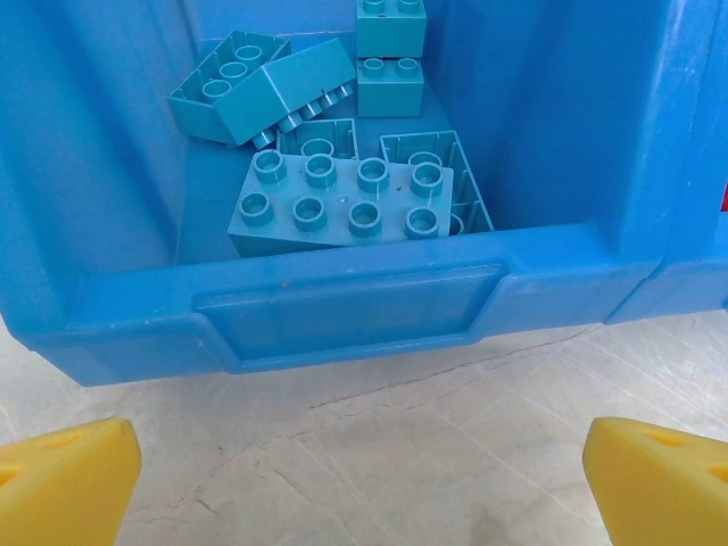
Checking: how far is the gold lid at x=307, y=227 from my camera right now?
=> There isn't a gold lid in this view.
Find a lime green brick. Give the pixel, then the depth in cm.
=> I'd need a view that shows the lime green brick, and this one doesn't.
From where this photo was taken, how far away is the tray wall at x=342, y=306?
=> About 11.0 cm.
Where along the depth axis is the light blue legos at x=342, y=198, counting from the camera?
=> It's roughly 13.2 cm from the lens.
depth from camera for the spot at x=363, y=484
=> 13.0 cm.
From this vantage point, how far off is the spot at x=380, y=225?
=> Approximately 12.4 cm.
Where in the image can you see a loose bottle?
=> There isn't a loose bottle in this view.
